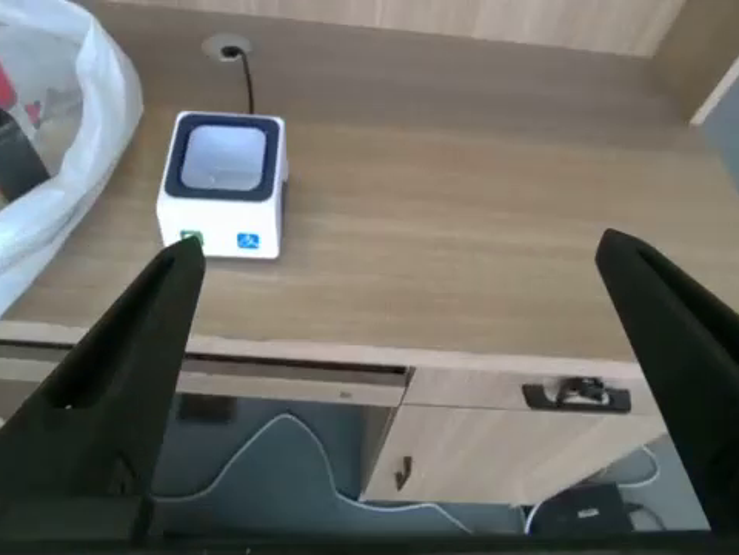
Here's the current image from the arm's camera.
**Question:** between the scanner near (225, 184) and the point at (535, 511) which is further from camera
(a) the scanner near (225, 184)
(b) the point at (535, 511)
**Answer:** b

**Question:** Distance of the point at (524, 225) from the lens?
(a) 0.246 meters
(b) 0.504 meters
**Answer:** b

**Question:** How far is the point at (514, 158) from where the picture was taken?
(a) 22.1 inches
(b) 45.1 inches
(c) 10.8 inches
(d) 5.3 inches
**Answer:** a

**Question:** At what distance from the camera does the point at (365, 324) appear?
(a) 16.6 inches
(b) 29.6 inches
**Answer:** a

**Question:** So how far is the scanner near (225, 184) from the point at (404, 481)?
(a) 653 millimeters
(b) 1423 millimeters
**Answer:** a

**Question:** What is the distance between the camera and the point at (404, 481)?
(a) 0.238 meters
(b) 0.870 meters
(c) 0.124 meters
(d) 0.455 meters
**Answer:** b

